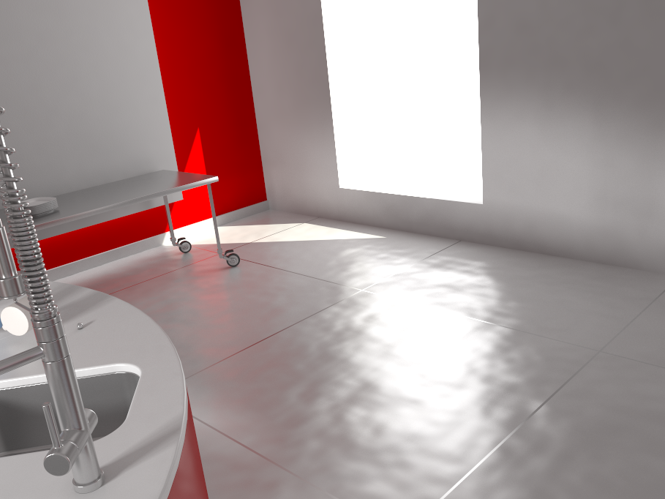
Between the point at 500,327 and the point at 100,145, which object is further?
the point at 100,145

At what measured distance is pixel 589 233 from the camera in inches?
161

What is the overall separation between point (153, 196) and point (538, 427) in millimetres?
2786

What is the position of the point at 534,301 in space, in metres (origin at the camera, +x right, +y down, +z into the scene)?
(1.14, 0.29, 3.66)

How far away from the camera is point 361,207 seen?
17.8ft

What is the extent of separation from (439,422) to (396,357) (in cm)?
60

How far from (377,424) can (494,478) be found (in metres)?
0.55

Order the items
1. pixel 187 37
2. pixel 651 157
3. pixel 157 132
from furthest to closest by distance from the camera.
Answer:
pixel 187 37 > pixel 157 132 > pixel 651 157

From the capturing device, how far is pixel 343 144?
5.50 meters

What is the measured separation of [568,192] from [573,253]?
16.0 inches

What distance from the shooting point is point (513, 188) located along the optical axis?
14.4 ft

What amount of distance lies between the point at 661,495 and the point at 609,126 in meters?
2.35

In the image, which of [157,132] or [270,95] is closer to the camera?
[157,132]

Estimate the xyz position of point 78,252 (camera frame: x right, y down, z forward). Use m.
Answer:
(-1.96, 0.03, 5.01)

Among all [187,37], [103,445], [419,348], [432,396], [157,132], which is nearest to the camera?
[103,445]

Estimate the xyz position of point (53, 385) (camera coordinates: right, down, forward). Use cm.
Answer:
(-42, 20, 98)

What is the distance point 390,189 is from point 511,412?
9.43ft

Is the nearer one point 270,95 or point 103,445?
point 103,445

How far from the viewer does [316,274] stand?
14.5 ft

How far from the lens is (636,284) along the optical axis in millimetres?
3747

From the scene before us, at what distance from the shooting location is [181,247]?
5182mm

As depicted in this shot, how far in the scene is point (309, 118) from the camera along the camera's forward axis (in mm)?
5545

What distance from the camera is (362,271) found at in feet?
14.4
